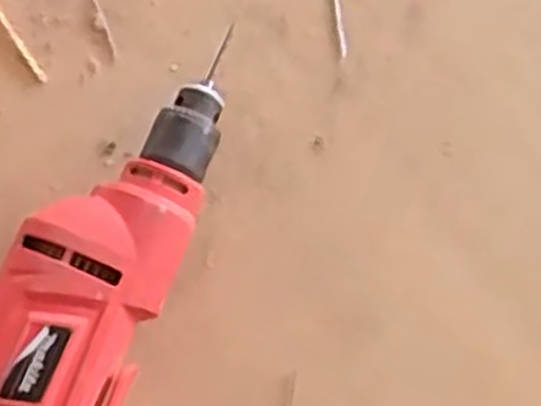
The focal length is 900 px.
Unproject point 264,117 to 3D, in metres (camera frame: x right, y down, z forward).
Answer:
(-0.004, -0.046, 0.488)

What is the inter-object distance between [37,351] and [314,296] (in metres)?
0.150

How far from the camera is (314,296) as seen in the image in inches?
18.51

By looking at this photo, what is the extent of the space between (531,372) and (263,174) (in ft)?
0.537

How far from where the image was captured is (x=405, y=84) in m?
0.509

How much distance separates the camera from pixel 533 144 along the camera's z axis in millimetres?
500

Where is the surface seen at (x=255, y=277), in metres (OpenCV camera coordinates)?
(-0.009, 0.038, 0.471)

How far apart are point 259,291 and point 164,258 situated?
76 mm

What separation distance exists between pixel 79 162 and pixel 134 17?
0.090 meters

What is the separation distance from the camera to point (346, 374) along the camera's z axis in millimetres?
462

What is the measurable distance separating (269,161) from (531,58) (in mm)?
155

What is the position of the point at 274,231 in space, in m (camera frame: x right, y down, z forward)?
(0.001, 0.014, 0.475)

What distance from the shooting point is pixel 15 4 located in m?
0.486

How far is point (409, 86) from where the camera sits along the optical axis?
1.669 feet

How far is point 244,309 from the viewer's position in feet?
1.530

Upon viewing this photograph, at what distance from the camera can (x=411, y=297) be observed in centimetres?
47.4

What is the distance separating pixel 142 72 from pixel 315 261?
0.137m

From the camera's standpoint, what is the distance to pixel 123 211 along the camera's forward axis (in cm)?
40.9
